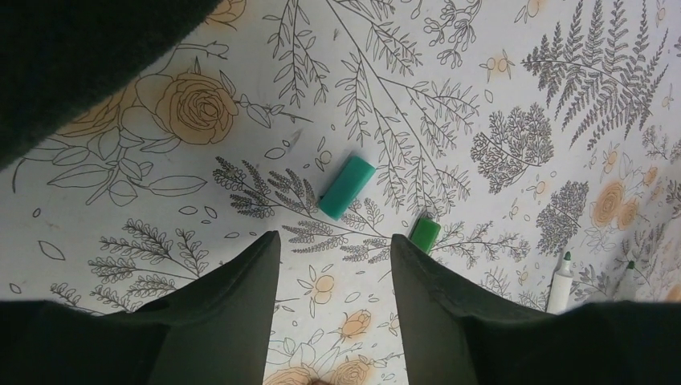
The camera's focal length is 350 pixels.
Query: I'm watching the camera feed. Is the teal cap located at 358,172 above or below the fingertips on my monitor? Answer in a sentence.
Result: In the image, the teal cap located at 358,172 is above the fingertips.
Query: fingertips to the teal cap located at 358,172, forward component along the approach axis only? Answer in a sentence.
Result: The forward offset of the teal cap located at 358,172 from the gripper's fingertips along the tool axis is 2.8 cm.
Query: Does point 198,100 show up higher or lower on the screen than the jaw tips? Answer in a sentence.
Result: In the photo, point 198,100 appears higher than the jaw tips.
